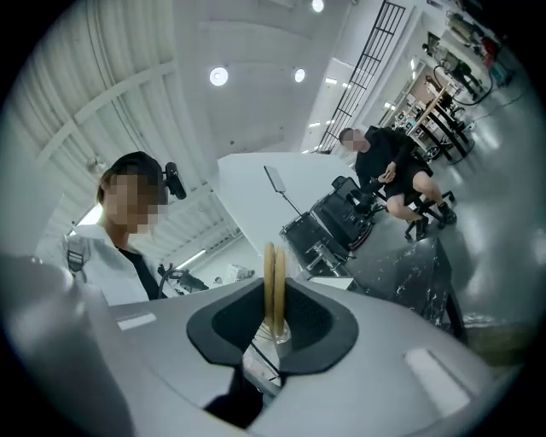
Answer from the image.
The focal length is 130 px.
Operator: i need the depth for the spot at pixel <299, 147>
Give it in m. Format: JSON
Robot: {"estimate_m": 7.9}
Operator: Quick one: depth of the spot at pixel <339, 284> in m? Format: JSON
Robot: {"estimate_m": 0.5}
Operator: At what distance from the camera does the spot at pixel <197, 219> appear in m? Format: JSON
Robot: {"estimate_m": 2.9}
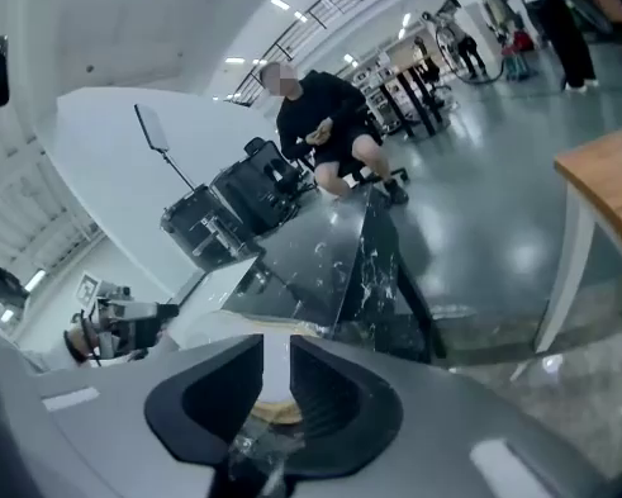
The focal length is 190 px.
Operator: i need the depth for the spot at pixel <209, 302>
Give it in m. Format: JSON
Robot: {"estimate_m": 0.5}
Operator: Quick one: depth of the spot at pixel <370, 176> in m? Format: JSON
Robot: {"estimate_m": 1.5}
Operator: At what distance from the camera does the spot at pixel <341, 186> appear in m? Format: JSON
Robot: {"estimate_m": 1.2}
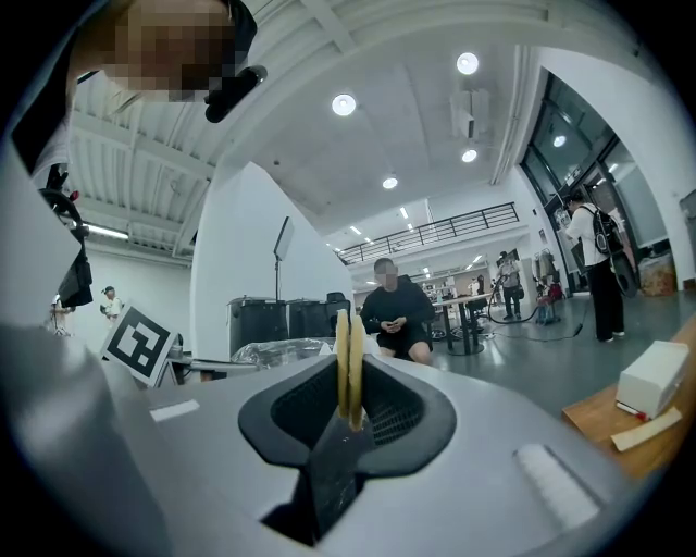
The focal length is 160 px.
Operator: i need the depth for the spot at pixel <373, 180>
Give it in m. Format: JSON
Robot: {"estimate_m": 5.9}
Operator: Quick one: depth of the spot at pixel <286, 240> in m? Format: JSON
Robot: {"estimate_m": 1.6}
Operator: At what distance from the camera does the spot at pixel <307, 180> appear in m? Format: JSON
Robot: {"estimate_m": 5.8}
